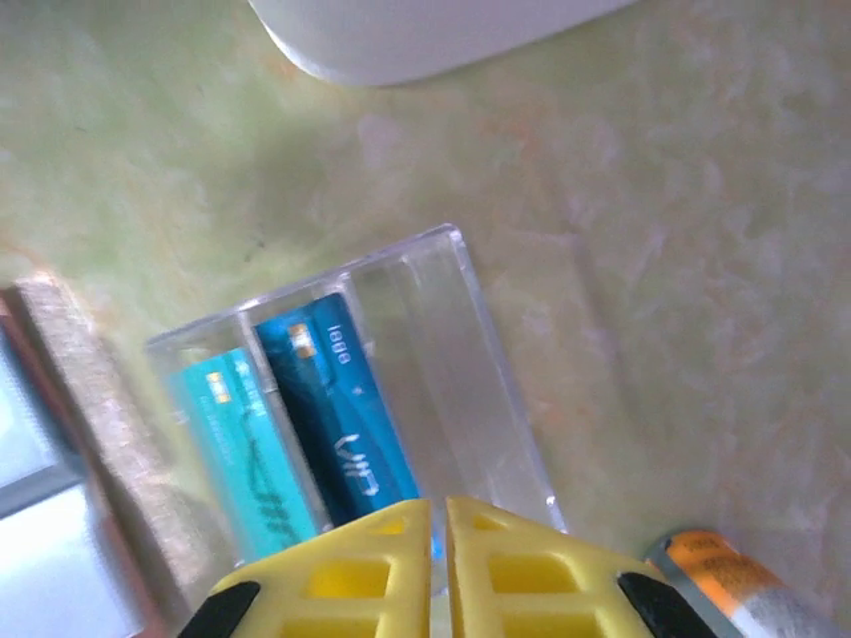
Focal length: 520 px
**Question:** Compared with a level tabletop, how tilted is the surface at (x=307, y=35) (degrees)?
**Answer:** 81

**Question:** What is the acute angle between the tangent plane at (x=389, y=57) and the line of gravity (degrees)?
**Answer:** 34

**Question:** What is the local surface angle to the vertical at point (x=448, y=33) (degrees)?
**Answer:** 60

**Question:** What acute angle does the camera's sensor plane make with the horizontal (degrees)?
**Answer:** 4

